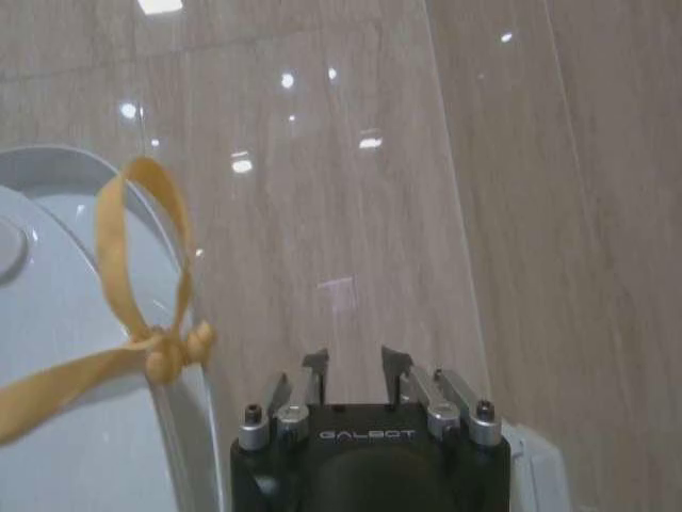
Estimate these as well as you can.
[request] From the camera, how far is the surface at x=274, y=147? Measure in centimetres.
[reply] The surface at x=274, y=147 sits about 61.1 cm away.
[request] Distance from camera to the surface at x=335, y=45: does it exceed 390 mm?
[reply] yes
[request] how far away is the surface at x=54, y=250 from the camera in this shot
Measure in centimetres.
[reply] Approximately 22.7 cm.
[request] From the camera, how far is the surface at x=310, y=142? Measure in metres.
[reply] 0.616 m or so.
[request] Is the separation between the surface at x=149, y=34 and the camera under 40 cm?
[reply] no
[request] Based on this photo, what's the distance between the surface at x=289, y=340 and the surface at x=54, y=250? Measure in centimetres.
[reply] approx 37.6 cm
